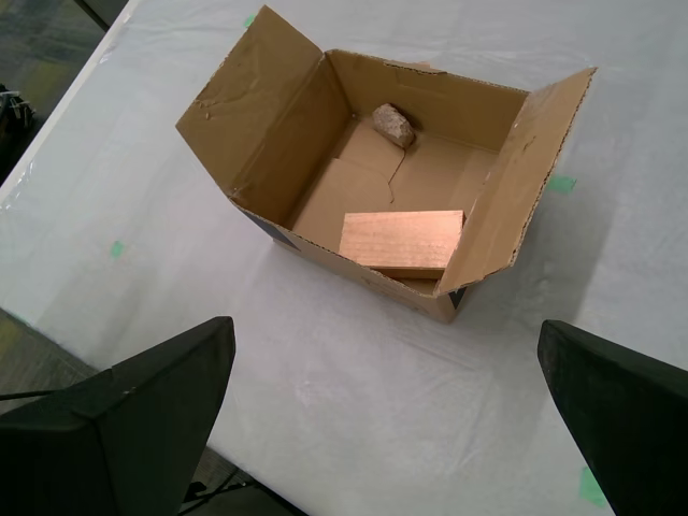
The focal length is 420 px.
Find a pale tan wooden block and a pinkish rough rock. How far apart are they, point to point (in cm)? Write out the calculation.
Pale tan wooden block: pixel (402, 244), depth ≈ 41.5 cm
Pinkish rough rock: pixel (390, 123), depth ≈ 48.3 cm
Offset across the image ≈ 14.5 cm
Depth offset = 48.3 − 41.5 = 6.8 cm
Distance = √(offset across the image² + depth offset²) = √(14.5² + 6.8²) = 16.0 cm
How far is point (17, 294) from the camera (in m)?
0.639
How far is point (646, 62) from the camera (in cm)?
44.7
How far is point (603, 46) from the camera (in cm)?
47.1
